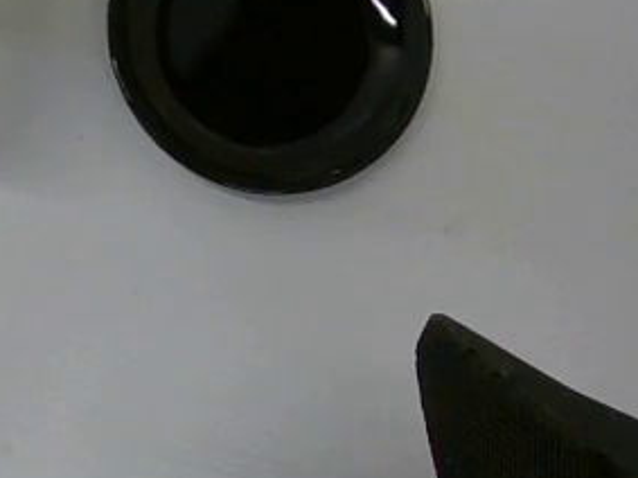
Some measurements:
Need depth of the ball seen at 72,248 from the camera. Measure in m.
not in this picture
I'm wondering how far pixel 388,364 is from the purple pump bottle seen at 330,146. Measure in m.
purple pump bottle not visible
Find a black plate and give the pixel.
271,30
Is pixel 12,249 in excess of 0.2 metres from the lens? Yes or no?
yes
